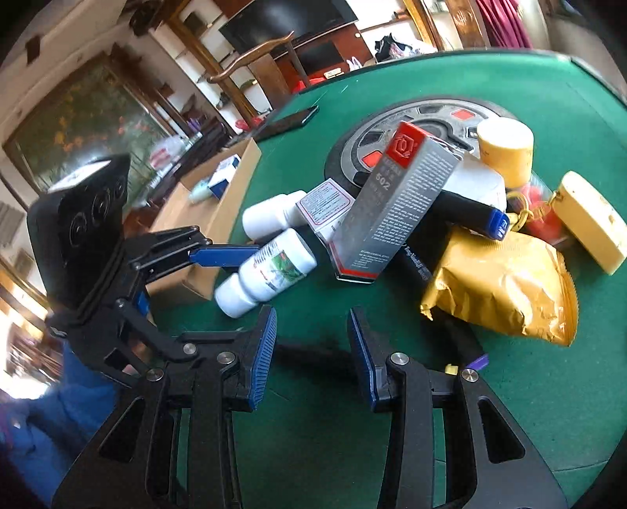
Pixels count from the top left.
<question>Which way should a virtual pan shift the view, left or right, so that the gold pouch drifts toward the centre?</question>
<answer>Right</answer>
<question>If the photo were mistakenly rotated 180 degrees and then flipped top-to-bottom, which side of centre would the gold pouch be on, left or right?</question>
<answer>Left</answer>
